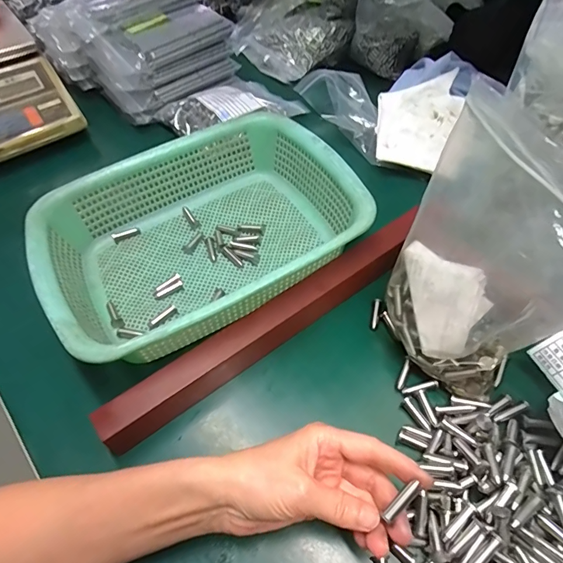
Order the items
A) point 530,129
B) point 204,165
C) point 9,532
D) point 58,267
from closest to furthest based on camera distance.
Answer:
1. point 530,129
2. point 9,532
3. point 58,267
4. point 204,165

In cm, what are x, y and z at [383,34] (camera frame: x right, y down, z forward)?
(15.8, -38.0, 62.2)

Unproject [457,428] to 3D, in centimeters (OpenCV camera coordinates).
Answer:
(13.8, 11.5, 31.6)

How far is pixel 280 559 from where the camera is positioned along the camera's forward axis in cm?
27.9

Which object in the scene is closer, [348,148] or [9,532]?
[9,532]

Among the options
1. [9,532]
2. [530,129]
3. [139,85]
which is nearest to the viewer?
[530,129]

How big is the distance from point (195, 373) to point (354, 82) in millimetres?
424

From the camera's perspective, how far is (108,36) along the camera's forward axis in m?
0.547

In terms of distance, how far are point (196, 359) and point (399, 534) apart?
18.8cm

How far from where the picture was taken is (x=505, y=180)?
0.788ft

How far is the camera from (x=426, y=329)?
316mm

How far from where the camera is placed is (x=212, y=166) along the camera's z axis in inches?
18.64

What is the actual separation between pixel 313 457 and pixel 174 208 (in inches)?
12.89

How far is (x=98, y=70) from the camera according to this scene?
609mm

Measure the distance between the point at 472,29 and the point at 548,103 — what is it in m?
0.363

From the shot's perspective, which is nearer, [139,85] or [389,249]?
[389,249]

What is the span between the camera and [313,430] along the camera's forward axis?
0.887ft

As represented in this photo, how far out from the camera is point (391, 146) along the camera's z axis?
0.494 meters

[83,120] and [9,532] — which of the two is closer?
[9,532]

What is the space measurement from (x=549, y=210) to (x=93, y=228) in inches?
16.32

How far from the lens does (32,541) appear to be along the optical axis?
9.73 inches

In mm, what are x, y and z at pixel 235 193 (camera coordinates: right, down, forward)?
(-56, -107, 491)

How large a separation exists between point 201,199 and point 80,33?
12.52 inches
